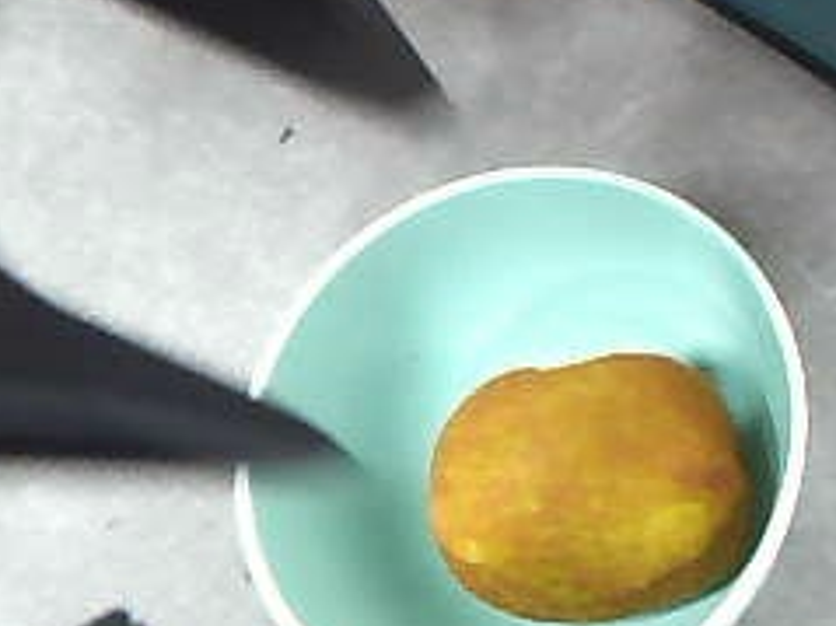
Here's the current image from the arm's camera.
> What width must the gripper clear to close on the orange-brown fruit at (589, 480)? (in millimeters)
66mm.
> What's the straight distance from the orange-brown fruit at (589, 480) over to the teal-green bowl at (386, 323)? (in millimeters)
70mm.
> I'd like the distance from the camera to the teal-green bowl at (386, 323). (in millimeters)
361mm.
> From this vantage point, how far off is the orange-brown fruit at (589, 480)? (in millimeters)
320mm.
